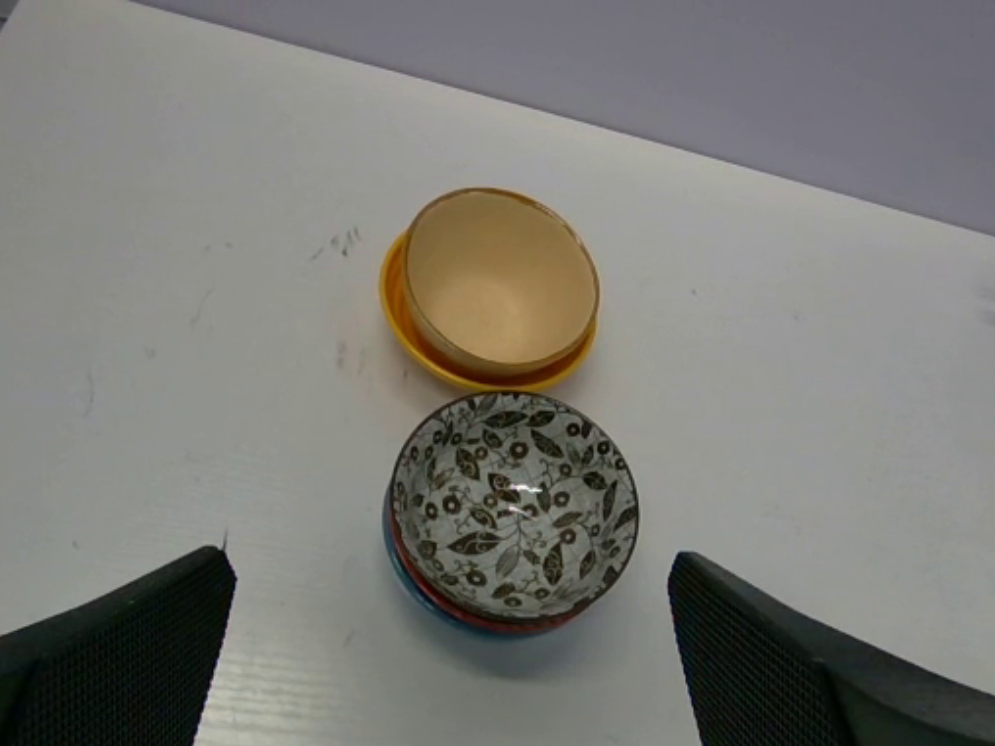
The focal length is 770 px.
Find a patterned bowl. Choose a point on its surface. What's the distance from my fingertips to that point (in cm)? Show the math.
Where the fingertips would meet: pixel (446, 566), depth ≈ 14.9 cm
Patterned bowl: pixel (516, 517), depth ≈ 40.2 cm
Forward = object depth - fingertip depth = 40.2 - 14.9 = 25.3 cm
Right of the fingertips ≈ 2.7 cm
Down from the fingertips ≈ 0.5 cm
Straight-line distance = sqrt(forward^2 + right^2 + down^2) = sqrt(25.3^2 + 2.7^2 + 0.5^2) = 25.4 cm
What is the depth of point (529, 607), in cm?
36.2
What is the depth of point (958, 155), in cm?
57.9
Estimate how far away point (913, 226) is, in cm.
62.3
